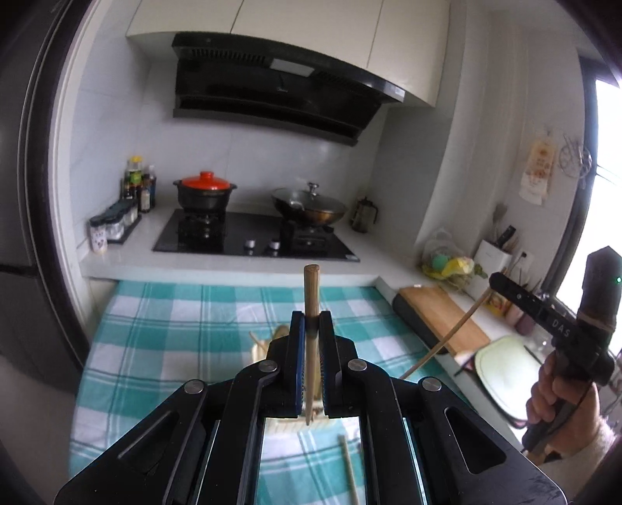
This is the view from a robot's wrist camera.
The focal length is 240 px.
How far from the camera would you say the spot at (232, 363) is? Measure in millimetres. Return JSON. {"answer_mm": 460}
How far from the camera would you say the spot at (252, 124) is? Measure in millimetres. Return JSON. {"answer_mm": 989}
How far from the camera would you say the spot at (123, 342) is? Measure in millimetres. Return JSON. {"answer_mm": 397}
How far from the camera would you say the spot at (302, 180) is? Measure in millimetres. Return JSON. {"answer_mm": 1202}
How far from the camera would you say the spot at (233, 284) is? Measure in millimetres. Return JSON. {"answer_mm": 686}
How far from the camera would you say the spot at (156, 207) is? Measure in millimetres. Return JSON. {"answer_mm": 965}
